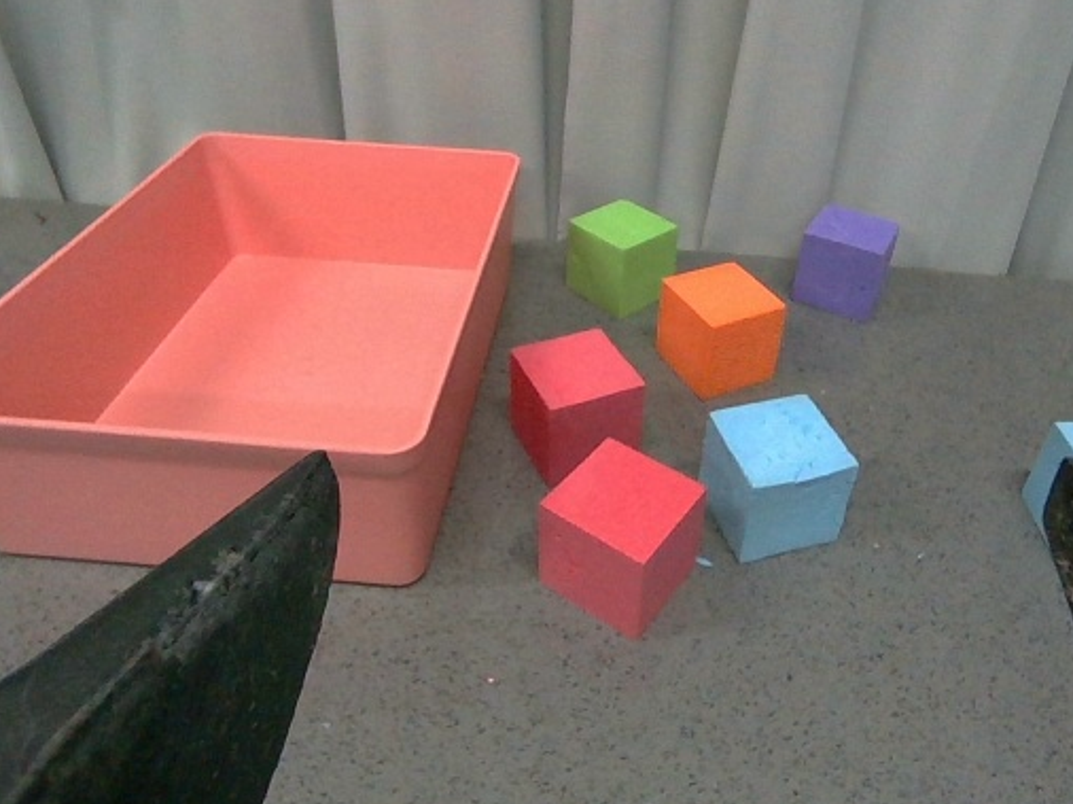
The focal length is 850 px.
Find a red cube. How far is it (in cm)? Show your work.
Location: (620, 525)
Edges: (575, 604), (660, 465)
Apparent size = √((660 - 575)² + (604 - 465)²) = 163 px
Actual size ≈ 8.0 cm
Depth = focal length × actual size / apparent size = 850 × 8.0 / 163 = 41.7 cm
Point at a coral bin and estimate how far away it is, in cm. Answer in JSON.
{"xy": [285, 298], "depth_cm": 63.5}
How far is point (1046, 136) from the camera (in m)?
0.67
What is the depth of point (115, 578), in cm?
42.2
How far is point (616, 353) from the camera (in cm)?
50.1
